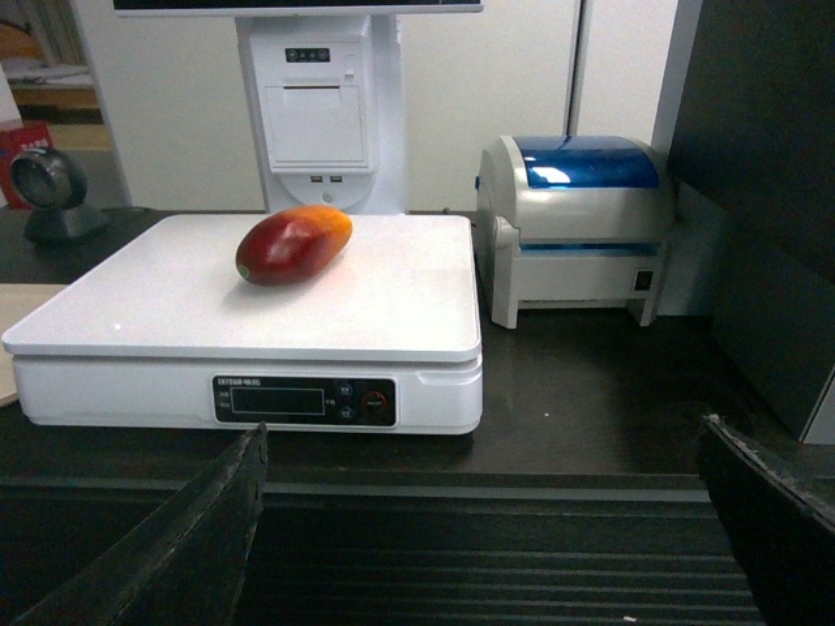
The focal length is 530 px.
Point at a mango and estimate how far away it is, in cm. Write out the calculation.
Location: (294, 243)
Edge pixels: (283, 212), (306, 281)
Size in pixels = √((306 - 283)² + (281 - 212)²) = 73 px
Physical size ≈ 6.0 cm
Depth = focal length × physical size / size in pixels = 530 × 6.0 / 73 = 43.6 cm
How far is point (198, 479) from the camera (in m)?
0.084
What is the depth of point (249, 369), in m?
0.370
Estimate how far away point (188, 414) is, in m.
0.387
